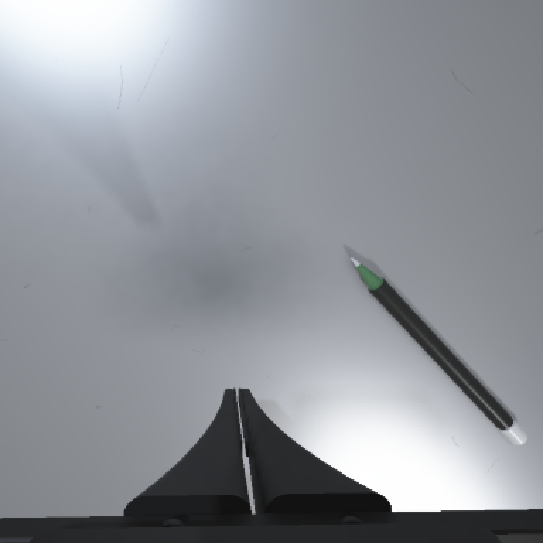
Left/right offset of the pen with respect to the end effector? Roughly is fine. Just about 92 mm to the right.
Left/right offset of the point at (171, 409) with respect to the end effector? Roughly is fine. Just about 27 mm to the left.
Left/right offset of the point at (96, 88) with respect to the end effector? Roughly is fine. Just about 53 mm to the left.
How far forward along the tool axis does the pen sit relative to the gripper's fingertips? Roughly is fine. The pen is 38 mm ahead.
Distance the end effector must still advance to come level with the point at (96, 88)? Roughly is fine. Close to 49 mm.
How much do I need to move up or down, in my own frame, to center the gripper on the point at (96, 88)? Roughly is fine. Looks like 106 mm up.
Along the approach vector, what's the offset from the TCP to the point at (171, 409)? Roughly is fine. Around 45 mm to go.
